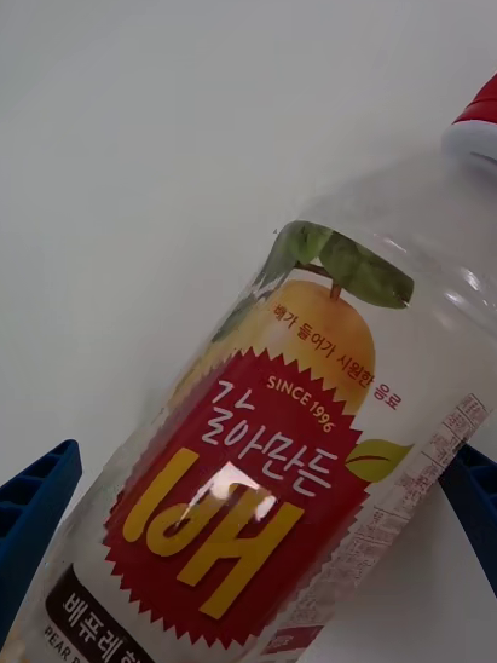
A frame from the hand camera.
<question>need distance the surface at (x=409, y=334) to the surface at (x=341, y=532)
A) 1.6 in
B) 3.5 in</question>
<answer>A</answer>
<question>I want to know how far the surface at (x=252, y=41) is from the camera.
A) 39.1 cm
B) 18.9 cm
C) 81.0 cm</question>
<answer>B</answer>
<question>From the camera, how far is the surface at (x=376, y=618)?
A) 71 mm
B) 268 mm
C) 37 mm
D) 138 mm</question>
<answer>D</answer>
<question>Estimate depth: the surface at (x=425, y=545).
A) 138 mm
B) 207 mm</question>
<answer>A</answer>
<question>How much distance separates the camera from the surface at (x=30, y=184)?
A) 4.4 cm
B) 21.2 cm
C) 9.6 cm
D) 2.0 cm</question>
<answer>B</answer>
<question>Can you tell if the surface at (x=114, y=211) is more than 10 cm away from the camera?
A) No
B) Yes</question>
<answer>B</answer>
